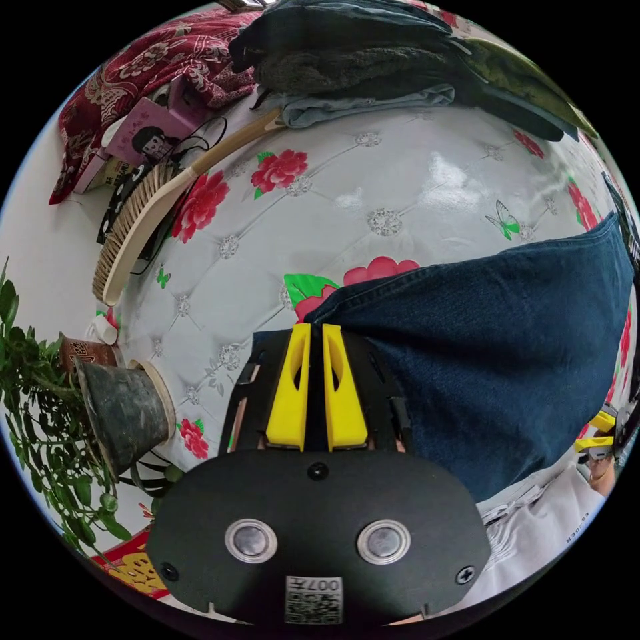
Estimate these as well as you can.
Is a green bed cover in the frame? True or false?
false
